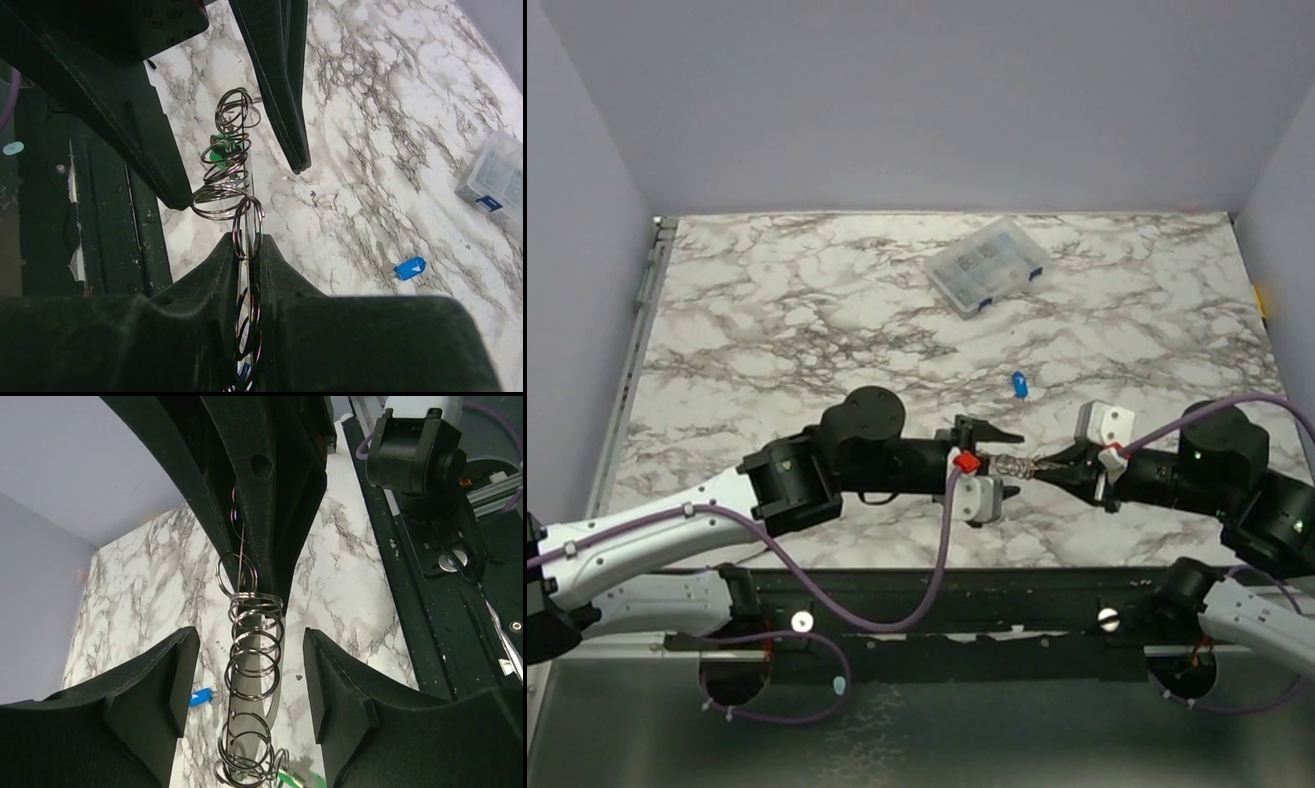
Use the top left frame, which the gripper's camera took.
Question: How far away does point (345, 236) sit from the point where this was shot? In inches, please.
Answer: Approximately 17.3 in.

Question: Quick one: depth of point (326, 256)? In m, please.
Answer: Close to 0.424 m.

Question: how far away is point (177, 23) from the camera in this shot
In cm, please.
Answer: Maybe 14.2 cm.

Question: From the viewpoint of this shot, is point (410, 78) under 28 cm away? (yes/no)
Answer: No

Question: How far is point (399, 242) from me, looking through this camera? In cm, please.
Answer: 45.1 cm or so.

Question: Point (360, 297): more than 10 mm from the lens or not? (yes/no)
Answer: Yes

